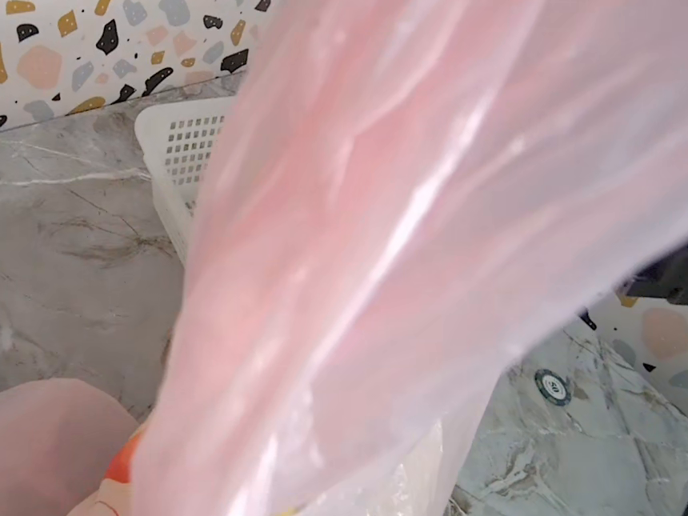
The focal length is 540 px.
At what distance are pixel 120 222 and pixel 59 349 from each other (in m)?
0.156

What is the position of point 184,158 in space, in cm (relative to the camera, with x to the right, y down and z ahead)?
(-17.6, -10.3, 57.1)

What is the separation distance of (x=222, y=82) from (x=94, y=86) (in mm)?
216

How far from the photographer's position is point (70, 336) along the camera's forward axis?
44.5cm

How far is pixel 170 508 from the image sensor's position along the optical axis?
0.059 meters

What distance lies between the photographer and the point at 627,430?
730mm

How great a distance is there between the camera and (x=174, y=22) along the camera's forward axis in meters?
0.657

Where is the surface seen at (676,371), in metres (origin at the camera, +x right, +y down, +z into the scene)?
(0.386, 0.127, 0.836)

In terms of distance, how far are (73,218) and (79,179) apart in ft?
0.180

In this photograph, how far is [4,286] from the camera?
0.434 metres

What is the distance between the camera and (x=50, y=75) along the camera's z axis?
1.823 feet

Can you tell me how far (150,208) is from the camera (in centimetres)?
57.1

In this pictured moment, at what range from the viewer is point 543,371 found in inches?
28.39

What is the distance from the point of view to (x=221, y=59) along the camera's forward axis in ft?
2.562

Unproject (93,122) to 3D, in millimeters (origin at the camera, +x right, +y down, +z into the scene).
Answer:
(-306, -157, 602)

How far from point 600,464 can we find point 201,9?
0.666m
